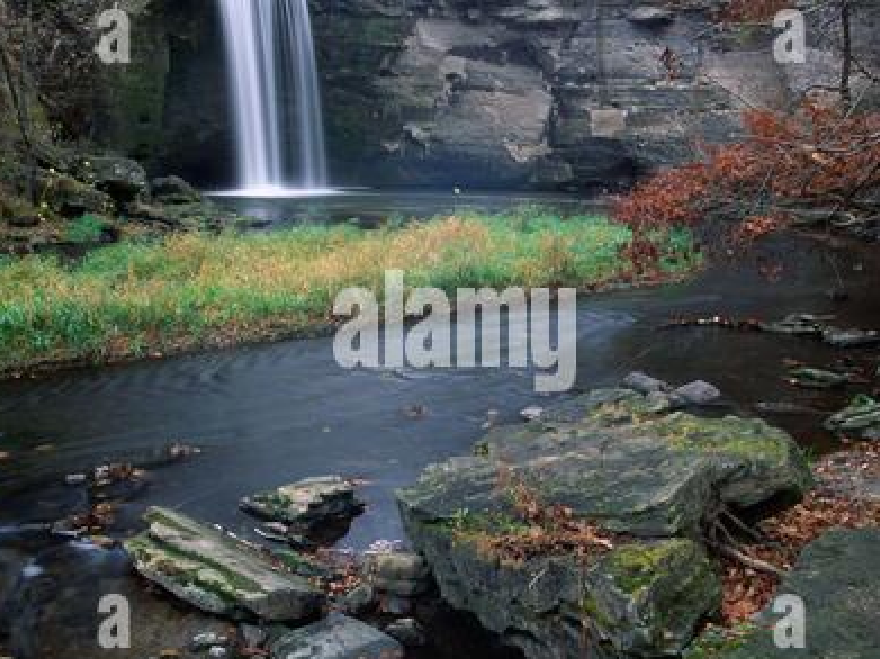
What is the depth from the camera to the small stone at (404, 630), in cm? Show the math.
Edges: (383, 629), (424, 629)
Actual size parallel to the image plane ≈ 24.6 cm
Apparent size = 424 - 383 = 41 px
Focal length ≈ 960 px
Distance = focal length × actual size / apparent size = 960 × 24.6 / 41 = 576.0 cm
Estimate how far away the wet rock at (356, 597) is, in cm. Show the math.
Edges: (344, 611), (375, 589)
Actual size parallel to the image plane ≈ 24.5 cm
Apparent size = √((375 - 344)² + (611 - 589)²) = 38 px
Distance = focal length × actual size / apparent size = 960 × 24.5 / 38 = 618.9 cm
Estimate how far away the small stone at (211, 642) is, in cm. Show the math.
Edges: (188, 642), (228, 638)
Actual size parallel to the image plane ≈ 24.1 cm
Apparent size = √((228 - 188)² + (642 - 638)²) = 40 px
Distance = focal length × actual size / apparent size = 960 × 24.1 / 40 = 578.4 cm
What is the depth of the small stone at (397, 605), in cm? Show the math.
Edges: (379, 602), (412, 608)
Actual size parallel to the image plane ≈ 21.6 cm
Apparent size = √((412 - 379)² + (608 - 602)²) = 34 px
Distance = focal length × actual size / apparent size = 960 × 21.6 / 34 = 609.9 cm
